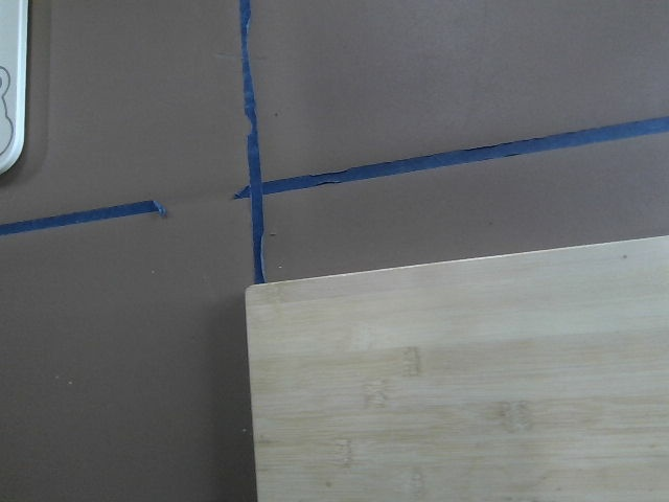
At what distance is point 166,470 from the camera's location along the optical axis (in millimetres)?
371

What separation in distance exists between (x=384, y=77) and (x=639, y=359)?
0.255m

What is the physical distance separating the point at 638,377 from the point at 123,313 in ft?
1.219

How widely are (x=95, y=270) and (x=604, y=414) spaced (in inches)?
15.39

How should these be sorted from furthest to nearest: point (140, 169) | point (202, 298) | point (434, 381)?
point (140, 169), point (202, 298), point (434, 381)

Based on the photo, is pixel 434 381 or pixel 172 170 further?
pixel 172 170

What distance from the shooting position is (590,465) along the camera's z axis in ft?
0.950

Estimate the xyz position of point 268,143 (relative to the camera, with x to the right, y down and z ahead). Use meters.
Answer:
(-0.053, -0.083, 0.381)

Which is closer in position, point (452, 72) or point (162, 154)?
point (452, 72)

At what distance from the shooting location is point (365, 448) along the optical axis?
1.051ft

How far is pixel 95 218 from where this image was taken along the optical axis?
41.2 cm

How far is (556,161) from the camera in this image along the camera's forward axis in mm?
329

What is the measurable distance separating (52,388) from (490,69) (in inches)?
16.92

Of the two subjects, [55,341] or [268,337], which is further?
[55,341]

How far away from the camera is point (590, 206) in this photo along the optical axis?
0.321 meters

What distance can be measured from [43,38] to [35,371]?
0.995ft

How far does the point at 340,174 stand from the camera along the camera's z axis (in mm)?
365

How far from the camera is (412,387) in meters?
0.319

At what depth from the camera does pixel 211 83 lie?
40.0cm

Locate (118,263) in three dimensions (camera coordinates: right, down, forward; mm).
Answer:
(-181, 11, 402)

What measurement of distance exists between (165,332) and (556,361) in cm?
28.6

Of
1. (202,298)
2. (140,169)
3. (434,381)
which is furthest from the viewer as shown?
(140,169)

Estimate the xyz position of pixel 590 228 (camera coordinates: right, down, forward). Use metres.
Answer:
(0.168, -0.014, 0.320)
